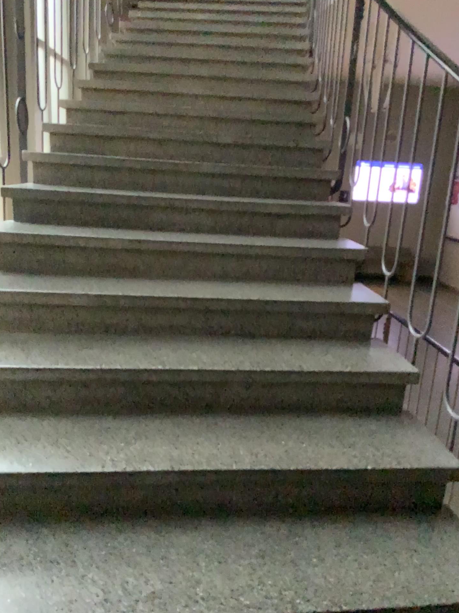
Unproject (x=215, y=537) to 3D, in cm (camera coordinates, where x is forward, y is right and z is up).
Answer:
(131, -4, -59)

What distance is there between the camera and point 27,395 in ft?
5.17

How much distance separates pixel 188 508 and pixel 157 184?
1668mm

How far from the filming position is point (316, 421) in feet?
5.42

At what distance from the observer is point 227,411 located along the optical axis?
1.66 m

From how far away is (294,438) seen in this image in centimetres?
152

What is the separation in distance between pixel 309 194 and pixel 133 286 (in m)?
1.21

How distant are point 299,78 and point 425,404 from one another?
94.8 inches

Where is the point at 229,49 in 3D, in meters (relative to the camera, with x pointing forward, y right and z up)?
(3.98, 0.00, 2.03)

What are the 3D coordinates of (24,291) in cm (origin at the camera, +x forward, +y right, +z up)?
(180, -73, 6)

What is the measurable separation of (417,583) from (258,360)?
75 centimetres

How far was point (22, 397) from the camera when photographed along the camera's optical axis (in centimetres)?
158

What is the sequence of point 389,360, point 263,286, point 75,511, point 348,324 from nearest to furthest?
point 75,511 < point 389,360 < point 348,324 < point 263,286

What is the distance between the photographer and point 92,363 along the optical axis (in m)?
1.58

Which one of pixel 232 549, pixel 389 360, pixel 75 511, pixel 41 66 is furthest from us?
pixel 41 66

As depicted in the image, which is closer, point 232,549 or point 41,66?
point 232,549

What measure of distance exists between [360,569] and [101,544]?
2.08 feet

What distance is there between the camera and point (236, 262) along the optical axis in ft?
7.10

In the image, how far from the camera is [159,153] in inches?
109

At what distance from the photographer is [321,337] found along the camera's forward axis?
6.38ft

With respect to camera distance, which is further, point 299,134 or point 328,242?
point 299,134

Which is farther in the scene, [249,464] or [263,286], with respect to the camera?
[263,286]

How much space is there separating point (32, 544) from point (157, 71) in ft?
10.8
